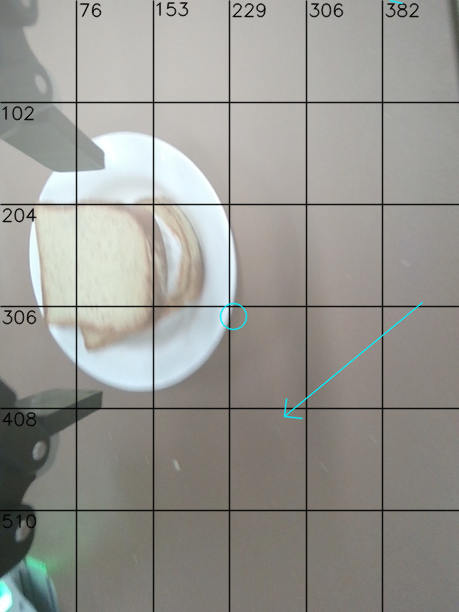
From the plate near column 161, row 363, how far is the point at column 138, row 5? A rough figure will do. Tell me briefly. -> roughly 31 cm
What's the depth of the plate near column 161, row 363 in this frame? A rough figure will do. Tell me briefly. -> Somewhere near 33 cm.
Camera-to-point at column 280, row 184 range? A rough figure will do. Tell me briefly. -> Roughly 29 cm.
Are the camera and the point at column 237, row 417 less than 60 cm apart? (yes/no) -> Yes
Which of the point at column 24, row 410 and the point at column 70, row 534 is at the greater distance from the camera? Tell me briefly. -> Probably the point at column 70, row 534.
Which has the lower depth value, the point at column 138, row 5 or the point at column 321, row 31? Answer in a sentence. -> The point at column 321, row 31 sits closer.
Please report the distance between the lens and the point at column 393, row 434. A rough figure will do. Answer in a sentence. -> The point at column 393, row 434 sits about 29 cm away.
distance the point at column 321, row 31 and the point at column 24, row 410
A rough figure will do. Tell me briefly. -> About 31 cm apart.
